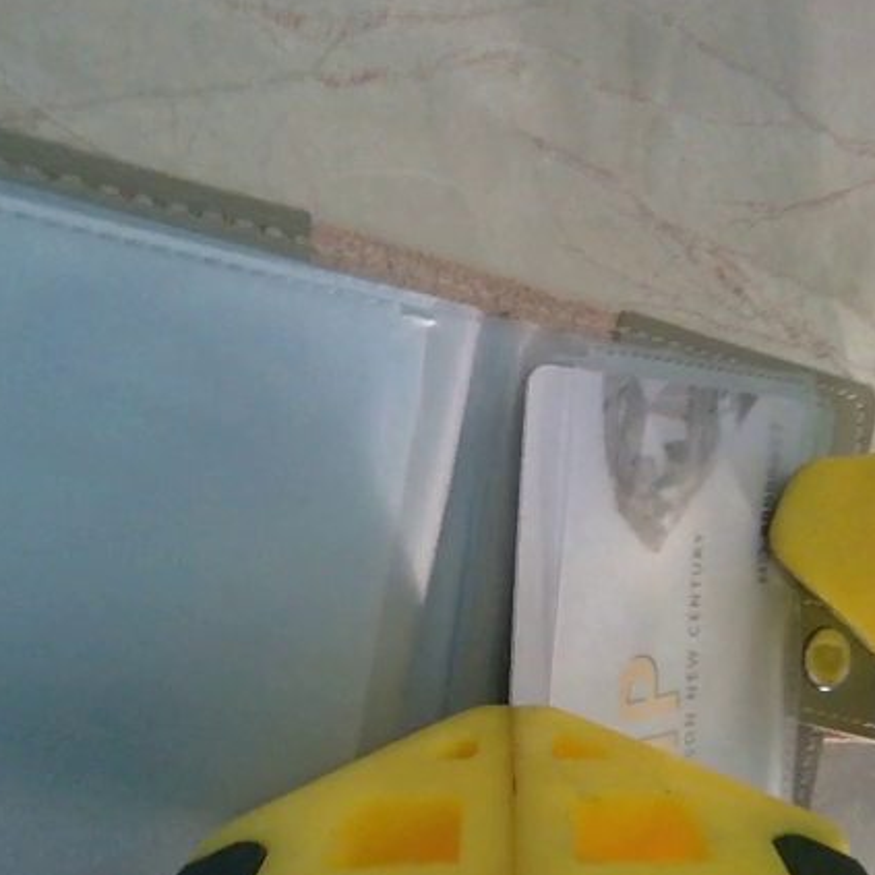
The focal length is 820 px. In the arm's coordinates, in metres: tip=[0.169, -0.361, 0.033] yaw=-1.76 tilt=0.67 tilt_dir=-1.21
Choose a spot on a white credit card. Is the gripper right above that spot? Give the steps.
White credit card: pixel (654, 617)
Going straight down, the gripper lands at: (479, 727)
Gap right in the image ≈ 0.026 m
Gap up in the image ≈ 0.010 m
Image right, in the arm's axes = (cos(yaw), sin(yaw)) = (cos(-1.76), sin(-1.76)) = (-0.188, -0.982)
Image up, in the arm's axes = (-sin(yaw), cos(yaw)) = (0.982, -0.188)
Move = gap right * image right + gap up * image up = 0.026 * (-0.188, -0.982) + 0.010 * (0.982, -0.188) = (0.005, -0.027) m
Goal = tip + move = (0.169, -0.361) + (0.005, -0.027) = (0.174, -0.388) m
Distance to move = sqrt(0.005^2 + (-0.027)^2) = 0.027 m
Lined up (within 0.02 m)? 0.027 >= 0.02, so no
